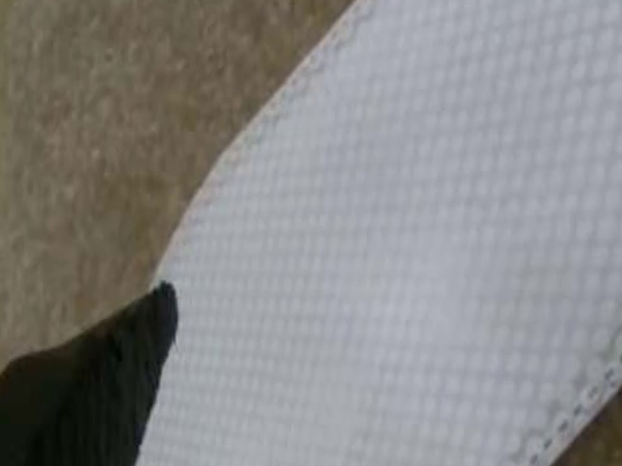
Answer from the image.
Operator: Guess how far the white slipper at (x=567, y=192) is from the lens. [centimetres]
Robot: 13.0 cm
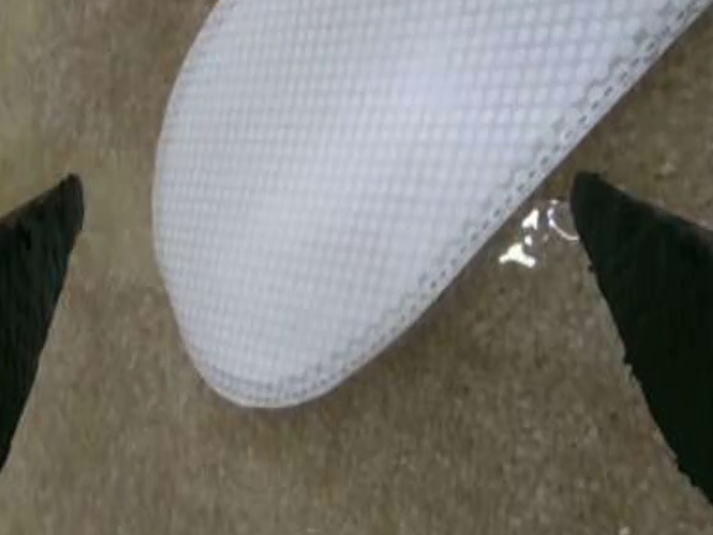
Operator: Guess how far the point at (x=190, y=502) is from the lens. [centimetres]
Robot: 23.3 cm
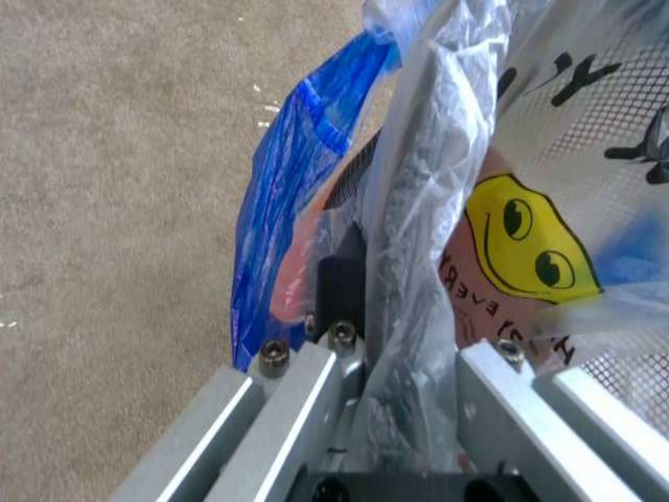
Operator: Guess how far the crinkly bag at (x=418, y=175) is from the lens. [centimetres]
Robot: 9.5 cm
